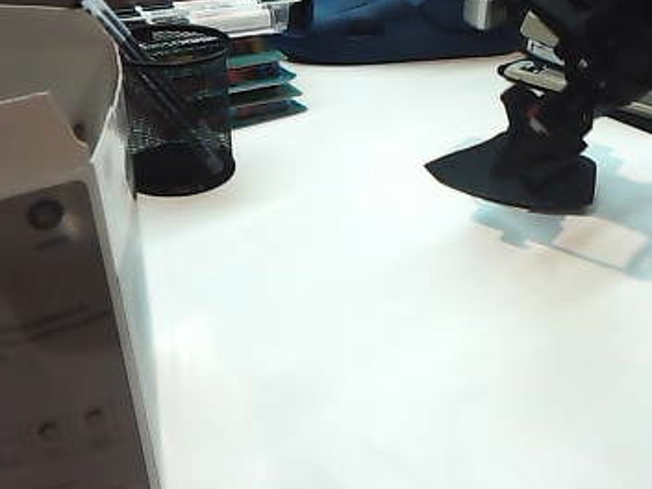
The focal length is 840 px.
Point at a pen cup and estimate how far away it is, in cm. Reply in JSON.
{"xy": [175, 63], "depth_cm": 56.3}
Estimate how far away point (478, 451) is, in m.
0.391
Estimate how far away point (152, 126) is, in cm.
59.1
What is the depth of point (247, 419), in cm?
40.3
